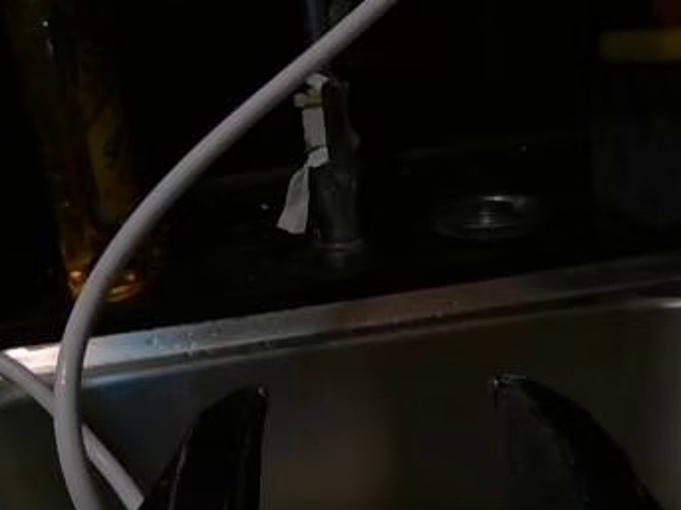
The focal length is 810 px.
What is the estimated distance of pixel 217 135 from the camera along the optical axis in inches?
15.15

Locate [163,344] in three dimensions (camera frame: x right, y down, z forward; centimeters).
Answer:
(-10.7, 5.4, 48.4)

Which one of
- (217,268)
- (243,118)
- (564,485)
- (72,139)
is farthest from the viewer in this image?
(217,268)

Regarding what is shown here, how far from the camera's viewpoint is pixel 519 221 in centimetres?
53.4

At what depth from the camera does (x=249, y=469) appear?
0.280 ft

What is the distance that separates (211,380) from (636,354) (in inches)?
10.16

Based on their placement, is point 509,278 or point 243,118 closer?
point 243,118

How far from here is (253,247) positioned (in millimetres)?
558

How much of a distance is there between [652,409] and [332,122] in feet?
0.87

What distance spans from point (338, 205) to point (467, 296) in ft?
0.32

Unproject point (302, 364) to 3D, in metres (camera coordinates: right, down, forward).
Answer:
(-0.023, 0.065, 0.480)

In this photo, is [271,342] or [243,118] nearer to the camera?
[243,118]

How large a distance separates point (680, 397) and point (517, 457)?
43.2 cm

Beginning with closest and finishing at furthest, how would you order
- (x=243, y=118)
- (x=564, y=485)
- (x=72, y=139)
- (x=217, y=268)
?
(x=564, y=485) < (x=243, y=118) < (x=72, y=139) < (x=217, y=268)

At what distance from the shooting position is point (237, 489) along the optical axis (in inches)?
3.17

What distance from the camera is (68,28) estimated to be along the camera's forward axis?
455 mm

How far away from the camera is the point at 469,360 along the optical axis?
0.49m

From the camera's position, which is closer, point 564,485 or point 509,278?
point 564,485

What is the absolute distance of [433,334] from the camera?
48.2 cm

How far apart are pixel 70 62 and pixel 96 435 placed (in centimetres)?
21.9

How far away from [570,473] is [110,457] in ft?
1.34

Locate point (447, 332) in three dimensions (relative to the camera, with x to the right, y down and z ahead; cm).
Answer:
(6.4, 4.6, 48.3)

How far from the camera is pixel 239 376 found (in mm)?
479
